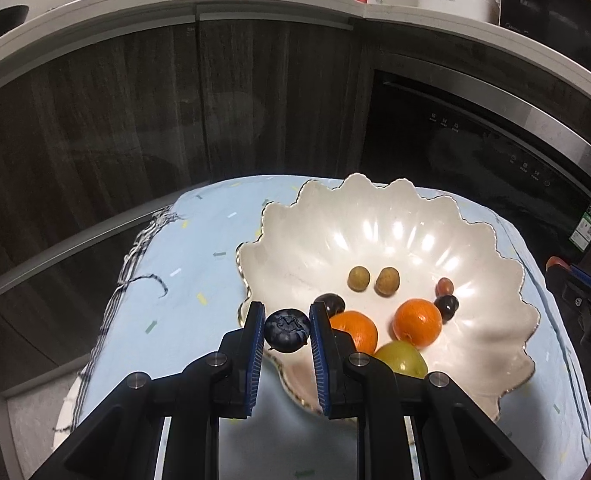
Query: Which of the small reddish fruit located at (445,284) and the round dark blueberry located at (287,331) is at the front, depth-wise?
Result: the round dark blueberry
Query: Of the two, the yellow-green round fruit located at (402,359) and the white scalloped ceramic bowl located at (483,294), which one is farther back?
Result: the white scalloped ceramic bowl
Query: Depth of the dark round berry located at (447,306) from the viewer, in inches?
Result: 9in
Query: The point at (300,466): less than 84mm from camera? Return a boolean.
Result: false
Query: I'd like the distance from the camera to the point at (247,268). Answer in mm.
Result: 204mm
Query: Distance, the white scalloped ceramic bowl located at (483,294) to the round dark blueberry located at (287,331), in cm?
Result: 25cm
